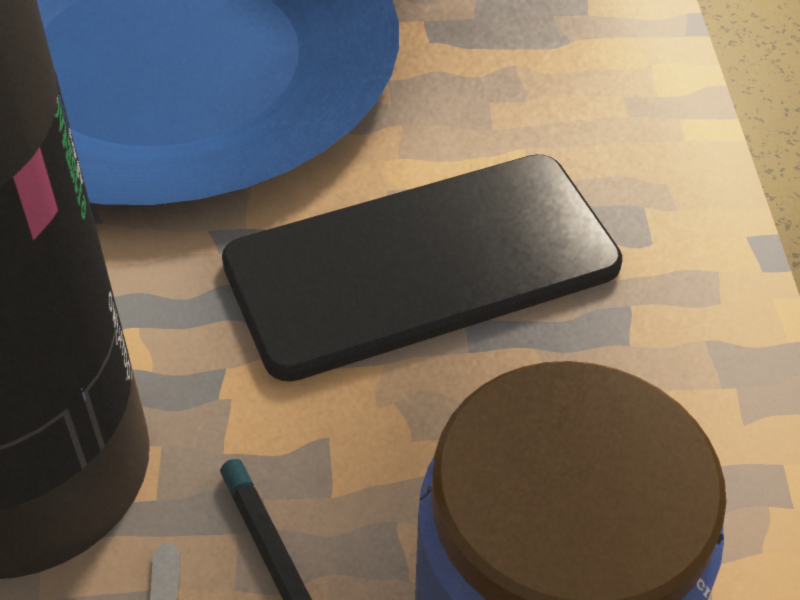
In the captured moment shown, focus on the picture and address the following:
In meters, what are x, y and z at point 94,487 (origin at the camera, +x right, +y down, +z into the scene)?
(-0.094, 0.057, 0.383)

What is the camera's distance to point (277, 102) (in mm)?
531

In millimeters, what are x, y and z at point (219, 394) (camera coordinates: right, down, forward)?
(-63, 33, 439)

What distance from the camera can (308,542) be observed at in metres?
0.402

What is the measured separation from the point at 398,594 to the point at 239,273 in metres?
0.139

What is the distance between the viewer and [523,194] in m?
0.492

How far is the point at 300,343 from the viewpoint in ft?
1.455

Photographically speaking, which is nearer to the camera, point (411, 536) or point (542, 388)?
point (542, 388)

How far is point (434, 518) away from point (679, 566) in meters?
0.061

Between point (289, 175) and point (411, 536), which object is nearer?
point (411, 536)

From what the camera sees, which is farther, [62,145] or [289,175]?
[289,175]

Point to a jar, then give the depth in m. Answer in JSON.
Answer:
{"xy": [570, 493], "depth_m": 0.305}

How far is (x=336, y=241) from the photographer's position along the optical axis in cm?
47.5

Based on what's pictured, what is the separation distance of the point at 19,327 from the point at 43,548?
0.326 feet

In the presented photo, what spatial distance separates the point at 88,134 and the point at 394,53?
133 millimetres

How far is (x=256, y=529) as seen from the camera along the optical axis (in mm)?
397

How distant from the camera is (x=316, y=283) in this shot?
46.2 centimetres

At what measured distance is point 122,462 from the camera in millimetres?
393
